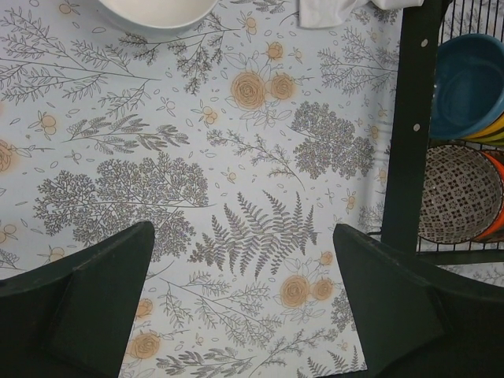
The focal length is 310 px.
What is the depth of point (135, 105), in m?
0.289
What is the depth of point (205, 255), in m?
0.325
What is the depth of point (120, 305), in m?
0.113
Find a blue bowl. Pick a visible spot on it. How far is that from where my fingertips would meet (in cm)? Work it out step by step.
Where the fingertips would meet: at (242, 229), depth ~ 14.9 cm
Blue bowl: at (468, 82), depth ~ 36.4 cm
Forward = object depth - fingertip depth = 36.4 - 14.9 = 21.5 cm
Right of the fingertips ~ 26.7 cm
Down from the fingertips ~ -14.9 cm
Total distance = sqrt(forward**2 + right**2 + down**2) = sqrt(21.5**2 + 26.7**2 + (-14.9)**2) = 37.4 cm
